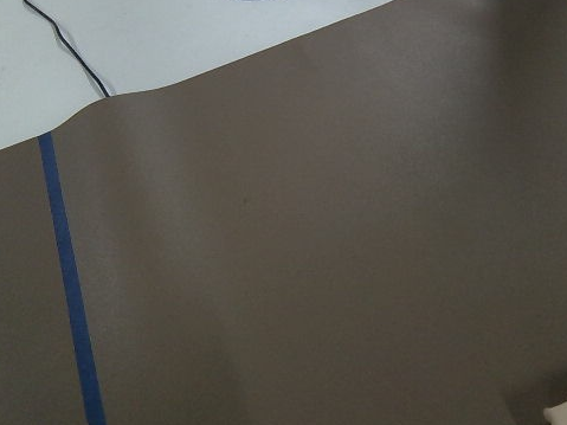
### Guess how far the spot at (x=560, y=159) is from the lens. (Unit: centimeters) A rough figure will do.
34 centimeters or so.

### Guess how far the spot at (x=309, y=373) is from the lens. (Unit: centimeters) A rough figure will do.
30 centimeters or so.

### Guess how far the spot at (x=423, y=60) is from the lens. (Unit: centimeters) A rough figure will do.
39 centimeters or so.

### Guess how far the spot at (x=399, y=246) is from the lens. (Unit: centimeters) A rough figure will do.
33 centimeters or so.

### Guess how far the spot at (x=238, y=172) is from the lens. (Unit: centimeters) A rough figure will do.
37 centimeters or so.

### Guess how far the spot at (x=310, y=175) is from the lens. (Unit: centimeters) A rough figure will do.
36 centimeters or so.

